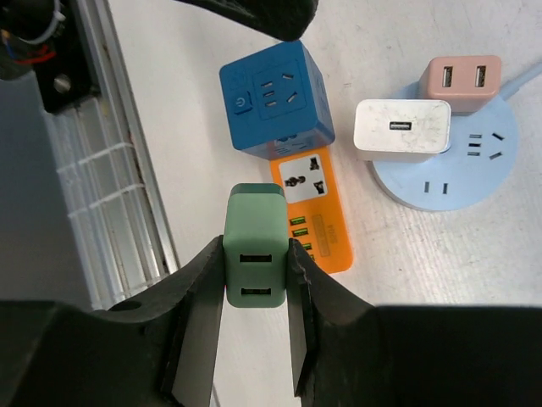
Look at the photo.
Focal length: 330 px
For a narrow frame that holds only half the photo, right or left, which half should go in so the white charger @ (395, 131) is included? Right
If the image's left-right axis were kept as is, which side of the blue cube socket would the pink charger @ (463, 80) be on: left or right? Right
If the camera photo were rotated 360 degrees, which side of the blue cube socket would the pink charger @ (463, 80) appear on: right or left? Right
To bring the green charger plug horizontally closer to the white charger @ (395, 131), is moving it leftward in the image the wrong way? Yes
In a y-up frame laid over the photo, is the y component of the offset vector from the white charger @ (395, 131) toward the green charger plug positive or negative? Negative
